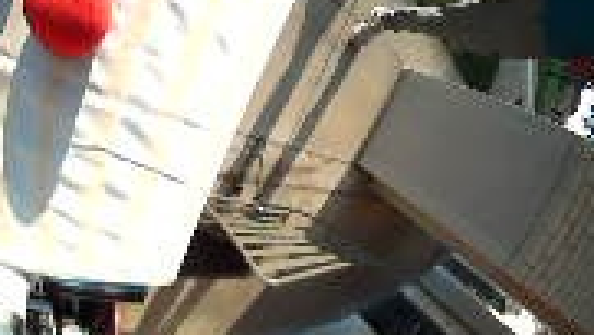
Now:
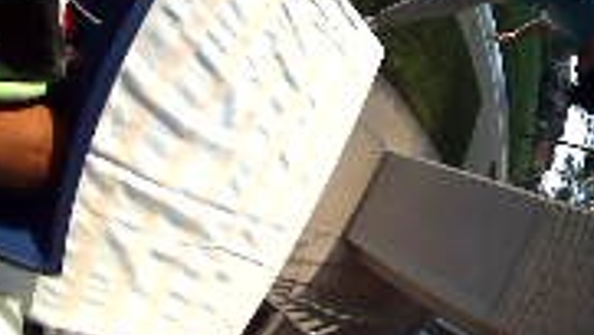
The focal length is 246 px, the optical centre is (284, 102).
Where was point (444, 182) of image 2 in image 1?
[466, 104]
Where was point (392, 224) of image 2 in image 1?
[408, 151]
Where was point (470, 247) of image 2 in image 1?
[494, 183]
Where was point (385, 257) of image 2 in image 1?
[399, 187]
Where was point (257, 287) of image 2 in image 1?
[180, 210]
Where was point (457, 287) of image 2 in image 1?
[477, 227]
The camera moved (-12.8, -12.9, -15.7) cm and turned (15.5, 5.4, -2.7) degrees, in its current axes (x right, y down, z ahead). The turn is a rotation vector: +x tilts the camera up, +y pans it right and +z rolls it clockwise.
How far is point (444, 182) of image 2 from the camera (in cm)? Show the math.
Same point in image 1: (466, 104)
Lens distortion: too large to triangulate
Depth by eye ≈ 145.2 cm
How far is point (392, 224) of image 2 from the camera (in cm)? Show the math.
Same point in image 1: (408, 151)
Lens distortion: too large to triangulate
Depth by eye ≈ 156.2 cm
